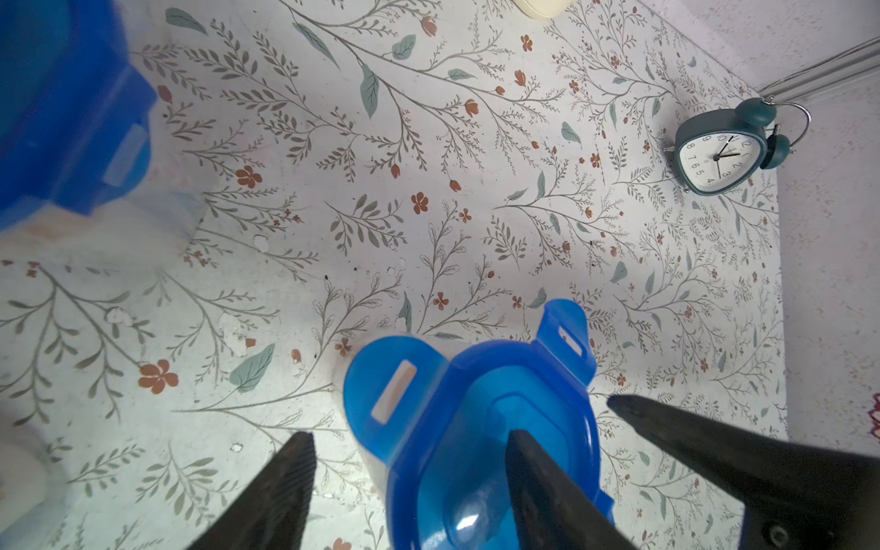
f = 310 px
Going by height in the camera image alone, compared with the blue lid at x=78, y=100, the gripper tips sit lower.
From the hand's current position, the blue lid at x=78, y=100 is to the left.
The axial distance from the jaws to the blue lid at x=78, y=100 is 1.4 cm.
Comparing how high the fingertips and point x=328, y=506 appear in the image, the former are higher.
